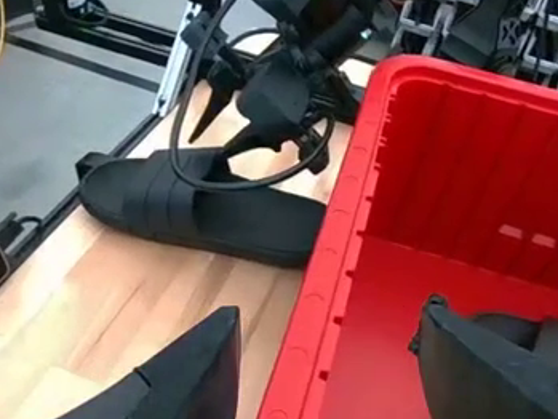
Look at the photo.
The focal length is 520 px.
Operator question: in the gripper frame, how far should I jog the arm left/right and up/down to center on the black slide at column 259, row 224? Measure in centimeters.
Left by 2.8 centimeters, then down by 11.7 centimeters

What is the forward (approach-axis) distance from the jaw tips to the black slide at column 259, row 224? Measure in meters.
0.403 meters

